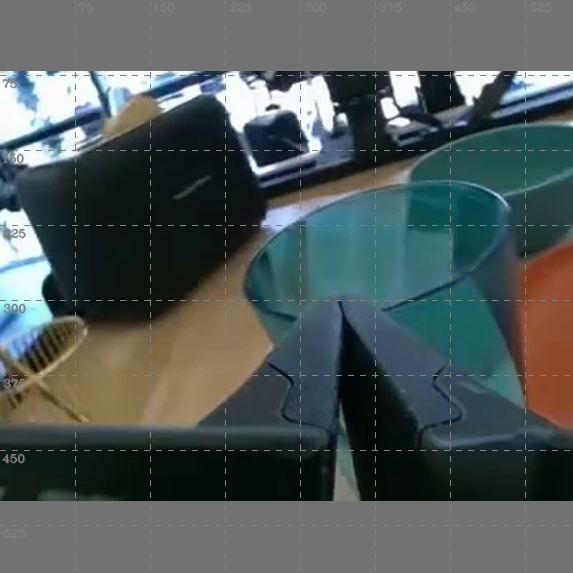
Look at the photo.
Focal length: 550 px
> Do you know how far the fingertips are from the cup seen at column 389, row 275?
8.9 cm
